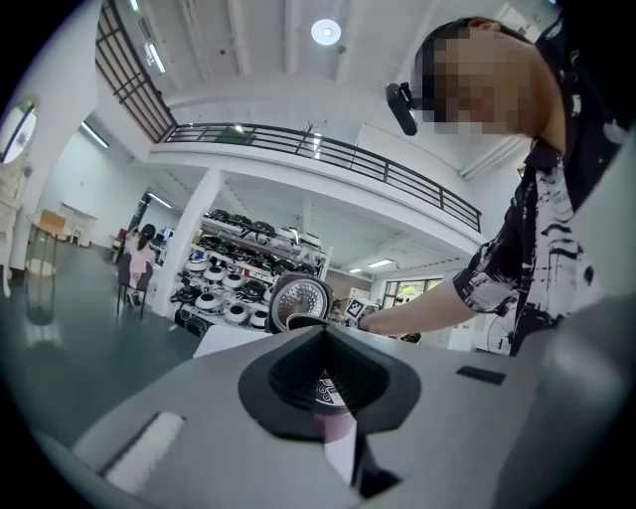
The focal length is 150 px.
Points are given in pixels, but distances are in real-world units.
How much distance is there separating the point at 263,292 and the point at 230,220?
1112mm

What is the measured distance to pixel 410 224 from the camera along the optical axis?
2.02 meters

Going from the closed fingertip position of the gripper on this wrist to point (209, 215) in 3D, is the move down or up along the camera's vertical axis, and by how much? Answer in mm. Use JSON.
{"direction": "up", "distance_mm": 600}

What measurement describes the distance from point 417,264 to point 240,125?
5906 millimetres

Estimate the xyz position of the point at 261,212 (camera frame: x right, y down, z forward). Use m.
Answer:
(-1.630, -1.100, 3.918)

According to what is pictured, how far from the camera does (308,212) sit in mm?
3000

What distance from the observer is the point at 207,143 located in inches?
75.54

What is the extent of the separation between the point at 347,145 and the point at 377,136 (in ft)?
3.48

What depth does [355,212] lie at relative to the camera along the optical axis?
212.9 centimetres

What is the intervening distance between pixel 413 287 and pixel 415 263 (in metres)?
1.17

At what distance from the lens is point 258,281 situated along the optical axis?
6.374 feet

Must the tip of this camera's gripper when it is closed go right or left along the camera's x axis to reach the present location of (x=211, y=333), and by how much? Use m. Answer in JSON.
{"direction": "left", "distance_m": 0.642}

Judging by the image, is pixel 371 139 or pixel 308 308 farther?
pixel 371 139

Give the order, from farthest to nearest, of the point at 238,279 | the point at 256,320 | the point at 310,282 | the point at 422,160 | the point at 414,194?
the point at 422,160
the point at 414,194
the point at 238,279
the point at 256,320
the point at 310,282

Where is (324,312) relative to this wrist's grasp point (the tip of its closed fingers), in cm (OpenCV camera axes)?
(0.7, 20.9, 51.1)

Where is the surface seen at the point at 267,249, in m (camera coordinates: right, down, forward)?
(-0.681, -0.038, 1.863)

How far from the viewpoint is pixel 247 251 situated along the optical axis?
6.556ft

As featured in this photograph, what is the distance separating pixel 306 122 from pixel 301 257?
5.19m

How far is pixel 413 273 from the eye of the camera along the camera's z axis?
4559 mm

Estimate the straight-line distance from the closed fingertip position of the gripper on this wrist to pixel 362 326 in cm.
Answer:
38.4

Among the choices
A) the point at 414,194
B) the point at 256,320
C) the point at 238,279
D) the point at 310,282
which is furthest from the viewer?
the point at 414,194

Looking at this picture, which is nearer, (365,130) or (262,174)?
(262,174)

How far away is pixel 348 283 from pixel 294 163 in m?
5.94

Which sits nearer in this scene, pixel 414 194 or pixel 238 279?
pixel 238 279

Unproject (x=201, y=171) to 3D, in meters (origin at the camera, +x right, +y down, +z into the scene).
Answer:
(-2.096, -1.414, 2.036)

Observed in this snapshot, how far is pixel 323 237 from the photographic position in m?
4.44

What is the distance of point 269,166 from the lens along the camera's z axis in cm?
195.8
